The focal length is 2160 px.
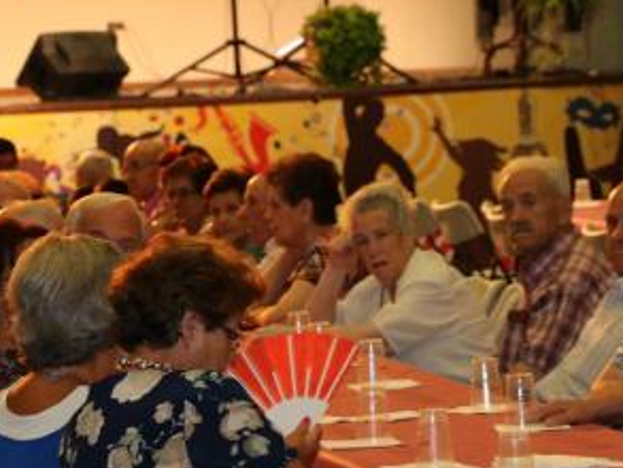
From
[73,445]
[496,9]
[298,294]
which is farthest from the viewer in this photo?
[496,9]

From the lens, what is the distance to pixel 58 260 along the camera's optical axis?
4.58 m

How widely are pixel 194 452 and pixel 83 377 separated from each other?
82cm

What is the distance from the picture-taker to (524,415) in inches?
172

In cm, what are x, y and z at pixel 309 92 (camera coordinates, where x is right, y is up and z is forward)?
(-1, 92, 1410)

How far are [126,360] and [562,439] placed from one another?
1074 mm

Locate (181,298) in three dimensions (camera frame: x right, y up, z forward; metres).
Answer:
(-0.25, -0.13, 4.25)

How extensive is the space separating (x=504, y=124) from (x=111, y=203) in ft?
23.9

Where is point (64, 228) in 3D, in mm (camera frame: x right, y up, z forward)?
(-859, 19, 7606)

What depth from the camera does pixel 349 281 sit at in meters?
7.79

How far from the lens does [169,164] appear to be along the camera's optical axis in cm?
1038

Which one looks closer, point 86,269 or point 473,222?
point 86,269

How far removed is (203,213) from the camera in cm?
1003

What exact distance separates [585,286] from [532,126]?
8.02 m

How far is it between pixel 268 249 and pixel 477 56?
7649mm

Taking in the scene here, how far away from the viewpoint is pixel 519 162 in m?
6.94

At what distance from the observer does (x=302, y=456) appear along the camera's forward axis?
14.3 feet

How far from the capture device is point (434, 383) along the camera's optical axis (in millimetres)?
6123

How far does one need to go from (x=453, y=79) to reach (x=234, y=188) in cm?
560

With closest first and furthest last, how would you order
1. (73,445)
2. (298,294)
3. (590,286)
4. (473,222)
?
(73,445), (590,286), (298,294), (473,222)

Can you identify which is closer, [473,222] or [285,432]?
[285,432]

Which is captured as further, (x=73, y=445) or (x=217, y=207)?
(x=217, y=207)

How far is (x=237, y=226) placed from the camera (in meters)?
9.13
